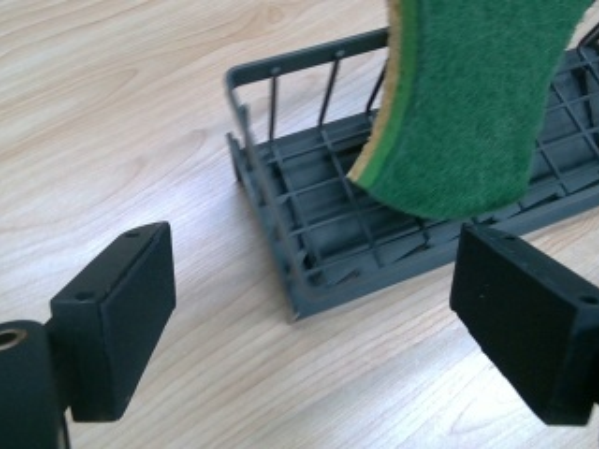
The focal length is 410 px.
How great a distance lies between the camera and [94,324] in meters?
0.06

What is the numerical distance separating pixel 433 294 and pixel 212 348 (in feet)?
0.42

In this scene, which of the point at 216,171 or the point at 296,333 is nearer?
the point at 296,333

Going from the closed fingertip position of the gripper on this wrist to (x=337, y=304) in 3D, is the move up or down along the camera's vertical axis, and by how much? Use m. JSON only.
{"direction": "down", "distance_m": 0.037}

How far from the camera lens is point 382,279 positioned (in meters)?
0.23

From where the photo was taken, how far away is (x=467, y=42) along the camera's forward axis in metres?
0.15

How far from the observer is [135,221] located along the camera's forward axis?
9.19 inches

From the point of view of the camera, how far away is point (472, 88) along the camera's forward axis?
6.12 inches

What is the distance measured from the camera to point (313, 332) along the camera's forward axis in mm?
227

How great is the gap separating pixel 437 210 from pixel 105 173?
0.19 metres

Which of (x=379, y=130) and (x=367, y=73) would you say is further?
(x=367, y=73)

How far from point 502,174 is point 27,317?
24.7 centimetres

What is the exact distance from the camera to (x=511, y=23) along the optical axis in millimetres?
149

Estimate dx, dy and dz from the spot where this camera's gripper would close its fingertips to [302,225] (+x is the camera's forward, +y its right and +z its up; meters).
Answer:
(0.097, -0.002, 0.007)

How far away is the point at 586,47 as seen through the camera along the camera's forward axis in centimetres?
25.2

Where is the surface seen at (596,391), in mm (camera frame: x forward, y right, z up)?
(69, 48, -27)

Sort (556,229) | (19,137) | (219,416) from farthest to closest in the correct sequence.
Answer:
1. (556,229)
2. (19,137)
3. (219,416)

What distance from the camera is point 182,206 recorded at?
0.785ft

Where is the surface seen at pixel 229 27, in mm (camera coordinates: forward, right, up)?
(281, -49, 138)

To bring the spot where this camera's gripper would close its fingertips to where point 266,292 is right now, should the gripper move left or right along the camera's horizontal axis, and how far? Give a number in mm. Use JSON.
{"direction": "left", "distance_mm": 22}

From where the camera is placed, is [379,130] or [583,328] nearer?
[583,328]

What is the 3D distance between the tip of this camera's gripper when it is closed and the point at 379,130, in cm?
7.3

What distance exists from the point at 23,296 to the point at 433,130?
22.4cm

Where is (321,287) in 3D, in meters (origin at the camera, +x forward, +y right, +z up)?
(0.214, 0.011, -0.033)

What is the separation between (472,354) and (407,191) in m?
0.12

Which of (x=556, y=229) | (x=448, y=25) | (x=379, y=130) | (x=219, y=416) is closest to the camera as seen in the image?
(x=448, y=25)

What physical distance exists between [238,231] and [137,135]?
0.09 m
